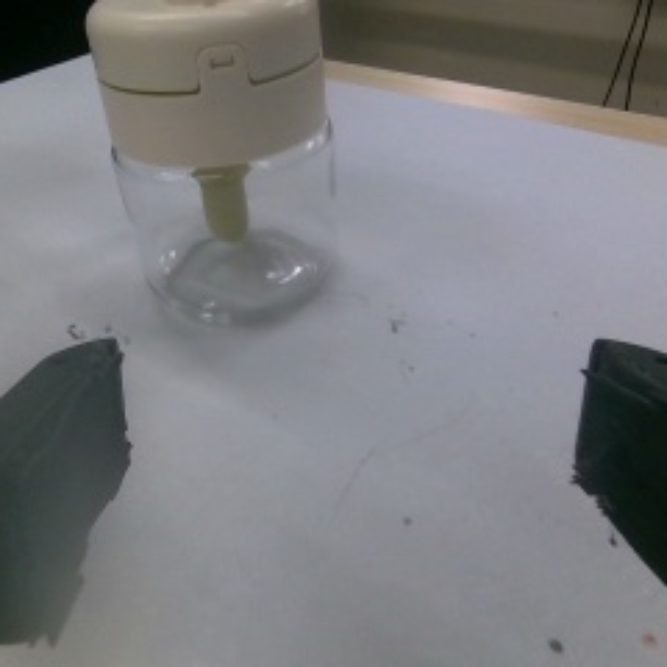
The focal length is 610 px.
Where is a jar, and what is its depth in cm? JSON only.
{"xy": [209, 62], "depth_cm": 17.7}
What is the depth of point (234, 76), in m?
0.181
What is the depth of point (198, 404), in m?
0.213
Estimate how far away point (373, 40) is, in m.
1.531
